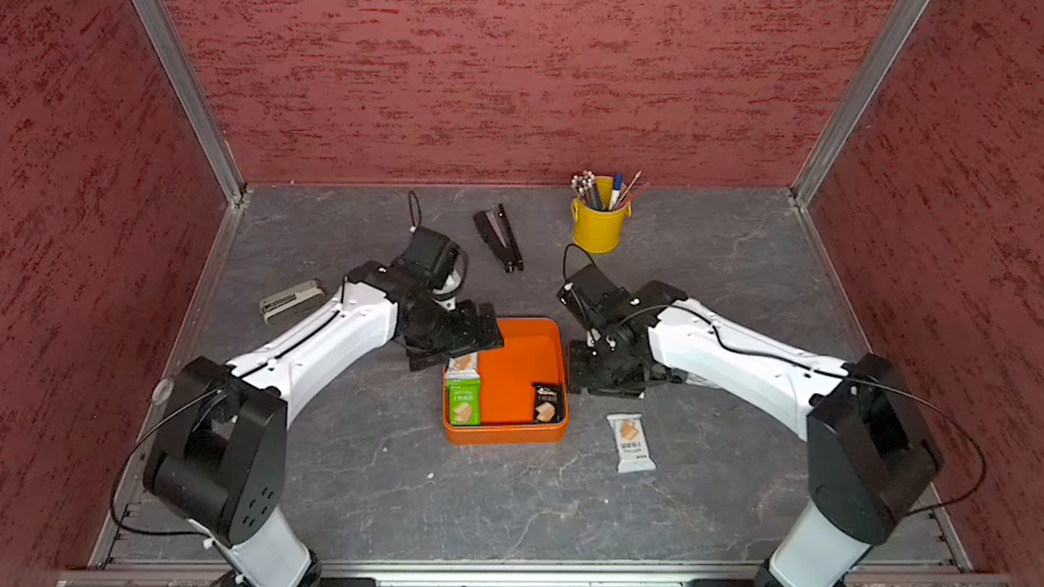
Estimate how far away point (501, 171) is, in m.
1.251
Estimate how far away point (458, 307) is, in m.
0.810
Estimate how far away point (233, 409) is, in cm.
49.8
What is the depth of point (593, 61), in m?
1.037
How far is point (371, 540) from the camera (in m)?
0.811
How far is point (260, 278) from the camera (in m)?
1.094
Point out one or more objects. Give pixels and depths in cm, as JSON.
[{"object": "white cookie pack bottom", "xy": [635, 454], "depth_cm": 87.6}, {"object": "green cookie pack bottom", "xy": [464, 395], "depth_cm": 91.2}, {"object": "pens in cup", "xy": [611, 191], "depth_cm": 109.6}, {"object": "yellow pen cup", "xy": [597, 231], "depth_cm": 111.3}]
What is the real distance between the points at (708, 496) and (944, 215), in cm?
55.1
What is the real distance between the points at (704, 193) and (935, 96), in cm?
42.3
